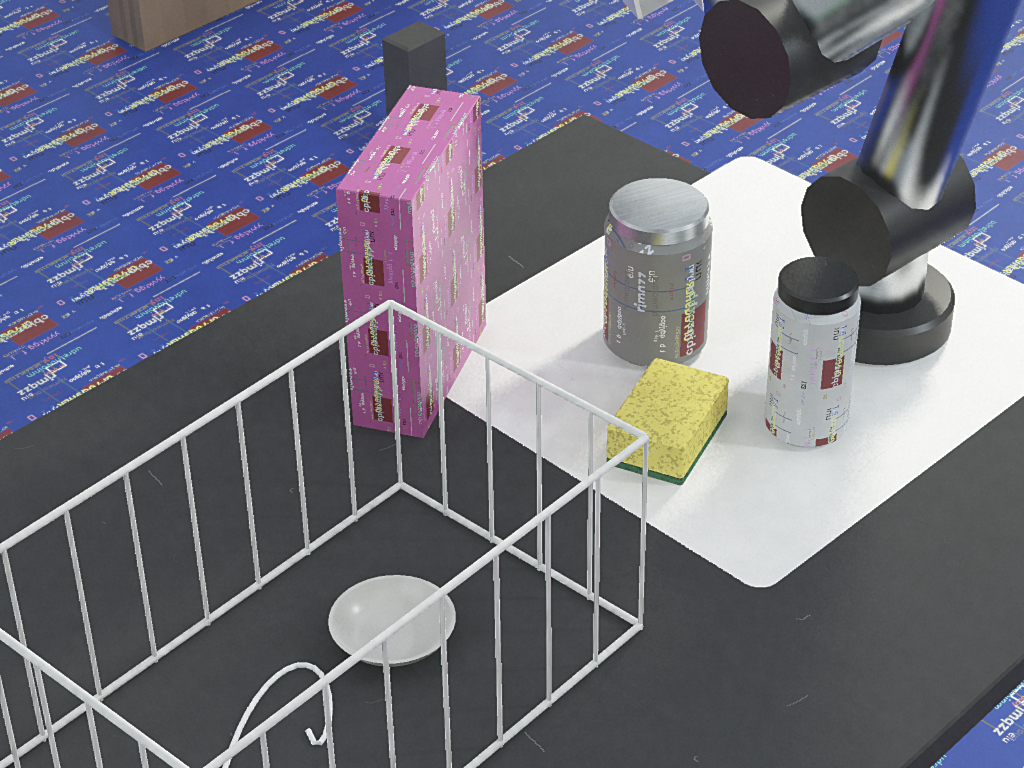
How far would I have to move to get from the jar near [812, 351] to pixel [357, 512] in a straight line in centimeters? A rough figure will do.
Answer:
36 cm
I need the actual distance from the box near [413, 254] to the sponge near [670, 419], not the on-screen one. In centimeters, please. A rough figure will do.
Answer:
23 cm
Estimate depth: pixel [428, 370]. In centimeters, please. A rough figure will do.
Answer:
166 cm
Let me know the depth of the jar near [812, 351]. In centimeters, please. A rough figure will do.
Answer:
160 cm
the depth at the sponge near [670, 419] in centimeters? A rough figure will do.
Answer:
164 cm
